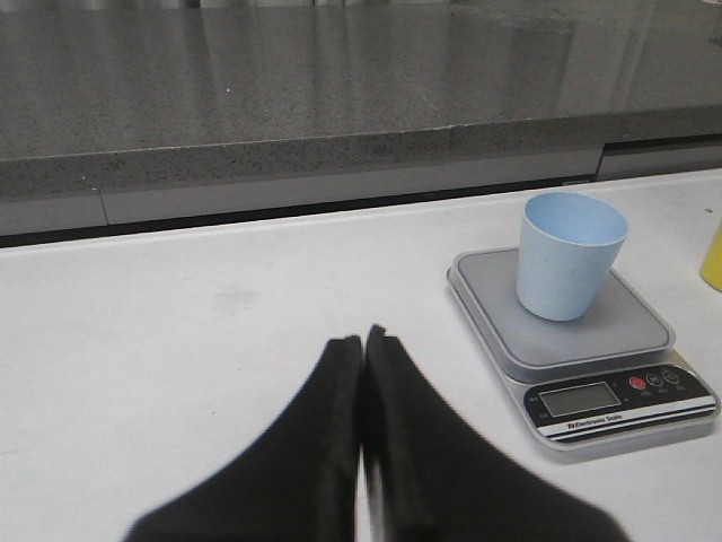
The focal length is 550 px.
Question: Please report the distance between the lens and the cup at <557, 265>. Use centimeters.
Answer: Its depth is about 40.3cm.

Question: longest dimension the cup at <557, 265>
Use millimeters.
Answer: close to 101mm

